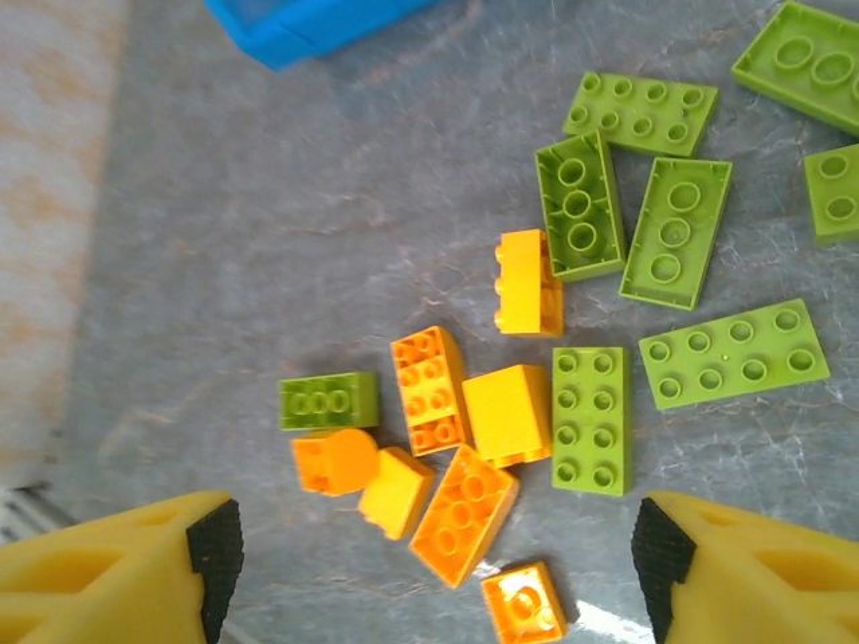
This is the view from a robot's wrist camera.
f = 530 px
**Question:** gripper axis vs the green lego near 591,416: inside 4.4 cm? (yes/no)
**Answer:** No.

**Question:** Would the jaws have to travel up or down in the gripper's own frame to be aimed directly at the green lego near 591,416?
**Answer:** Down.

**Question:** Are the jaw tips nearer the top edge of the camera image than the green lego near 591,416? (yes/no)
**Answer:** No.

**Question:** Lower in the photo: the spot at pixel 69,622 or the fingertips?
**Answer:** The spot at pixel 69,622.

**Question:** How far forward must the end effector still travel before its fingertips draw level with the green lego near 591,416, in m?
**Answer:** 0.119 m.

